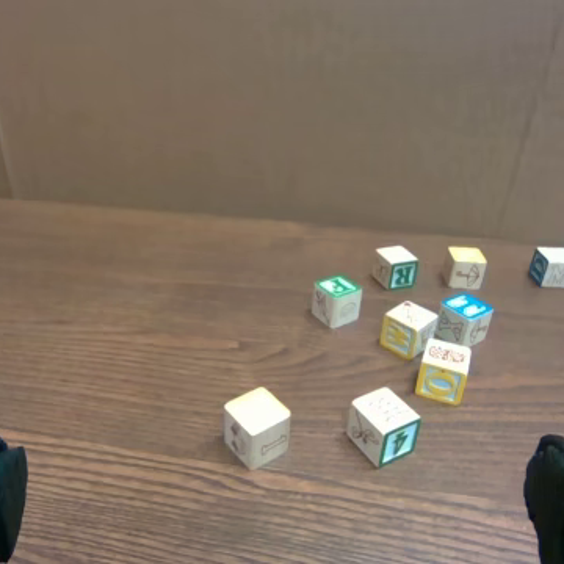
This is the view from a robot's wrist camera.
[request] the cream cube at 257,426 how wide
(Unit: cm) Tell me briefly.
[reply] The cream cube at 257,426 is roughly 4.6 cm across.
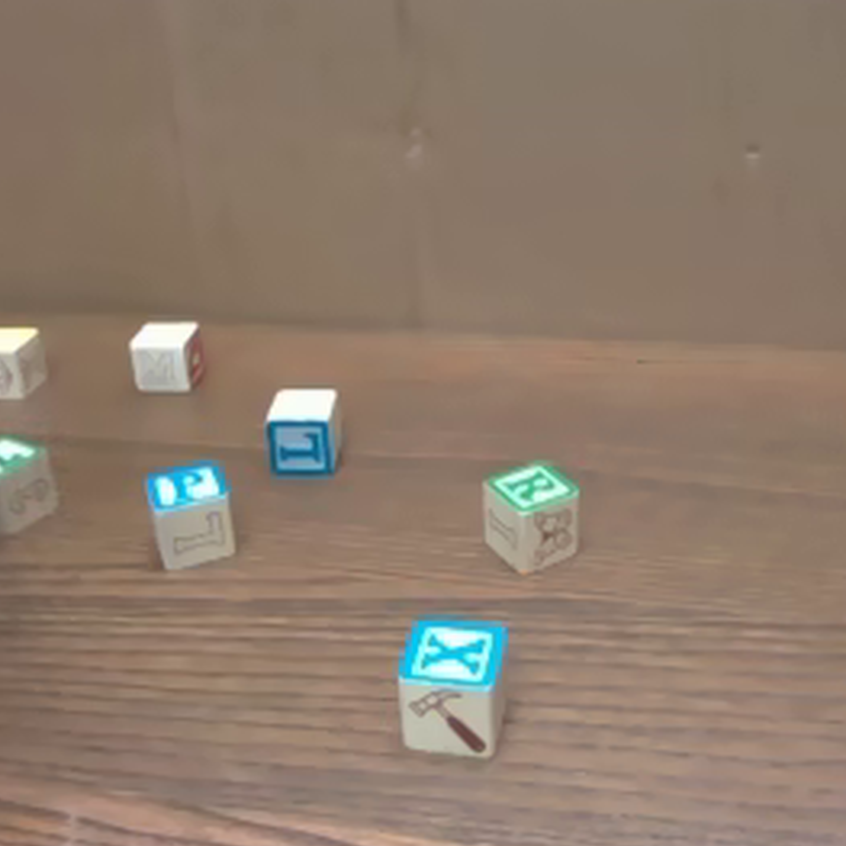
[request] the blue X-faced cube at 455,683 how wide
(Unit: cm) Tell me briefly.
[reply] The blue X-faced cube at 455,683 is roughly 3.0 cm across.
